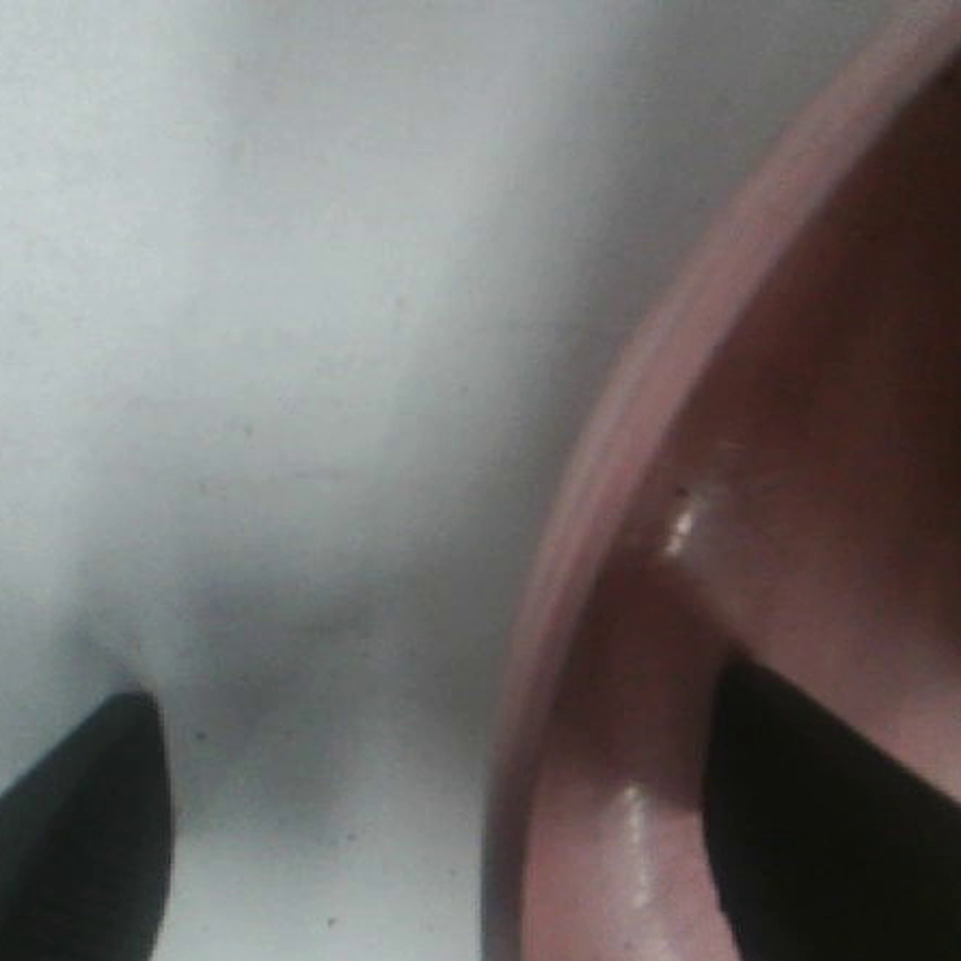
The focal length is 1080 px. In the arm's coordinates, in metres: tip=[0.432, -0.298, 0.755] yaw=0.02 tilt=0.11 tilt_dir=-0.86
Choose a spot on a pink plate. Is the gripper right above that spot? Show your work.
Pink plate: at (545, 607)
Where the gripper would land: (419, 760)
Offset right in the picture ≈ 0.011 m
Offset up in the picture ≈ 0.024 m
Picture right, in the arm's axes = (cos(yaw), sin(yaw)) = (cos(0.02), sin(0.02)) = (1.000, 0.020)
Picture up, in the arm's axes = (-sin(yaw), cos(yaw)) = (-0.020, 1.000)
Move = offset right × picture right + offset up × picture up = 0.011 × (1.000, 0.020) + 0.024 × (-0.020, 1.000) = (0.011, 0.024) m
New position = tip + move = (0.432, -0.298) + (0.011, 0.024) = (0.443, -0.274) m
Length of the move = √(0.011² + 0.024²) = 0.026 m
Lined up (within 0.02 m)? 0.026 ≥ 0.02, so no
